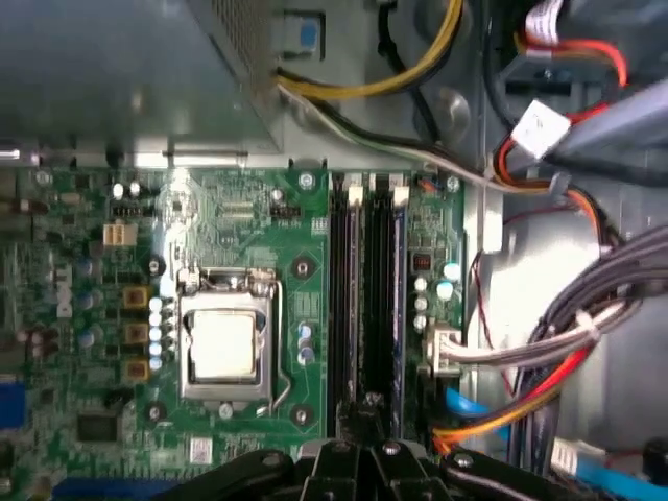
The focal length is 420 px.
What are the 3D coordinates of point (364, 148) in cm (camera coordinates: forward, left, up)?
(21.2, -1.6, 5.5)

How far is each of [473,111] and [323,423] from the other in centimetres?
17.8

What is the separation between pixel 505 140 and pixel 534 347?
0.284 ft

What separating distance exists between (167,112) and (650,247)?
178 millimetres

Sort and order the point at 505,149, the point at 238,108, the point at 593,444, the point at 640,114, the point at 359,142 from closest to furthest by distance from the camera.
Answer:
the point at 640,114 → the point at 238,108 → the point at 505,149 → the point at 359,142 → the point at 593,444

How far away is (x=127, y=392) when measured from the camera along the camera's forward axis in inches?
8.23

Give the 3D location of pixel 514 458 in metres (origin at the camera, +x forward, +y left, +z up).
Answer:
(0.163, -0.072, -0.081)

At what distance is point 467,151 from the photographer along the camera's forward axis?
0.214 meters

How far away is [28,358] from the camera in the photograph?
8.25 inches

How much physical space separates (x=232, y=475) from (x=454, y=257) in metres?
0.150

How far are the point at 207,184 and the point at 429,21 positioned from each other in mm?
143

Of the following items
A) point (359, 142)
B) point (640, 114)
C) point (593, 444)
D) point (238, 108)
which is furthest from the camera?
point (593, 444)

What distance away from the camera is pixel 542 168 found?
0.182 metres

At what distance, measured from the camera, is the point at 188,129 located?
0.169 meters

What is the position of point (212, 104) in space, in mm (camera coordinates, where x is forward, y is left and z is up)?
(137, 40, 50)

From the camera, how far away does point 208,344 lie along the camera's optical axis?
203mm

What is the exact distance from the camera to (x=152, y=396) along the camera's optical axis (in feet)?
0.688

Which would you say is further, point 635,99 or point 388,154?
point 388,154

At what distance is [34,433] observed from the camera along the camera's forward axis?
0.690 ft

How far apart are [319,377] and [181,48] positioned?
159 millimetres

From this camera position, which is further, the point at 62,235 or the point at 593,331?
the point at 62,235

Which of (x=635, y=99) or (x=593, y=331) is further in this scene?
(x=593, y=331)

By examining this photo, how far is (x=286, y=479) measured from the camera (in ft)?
0.312
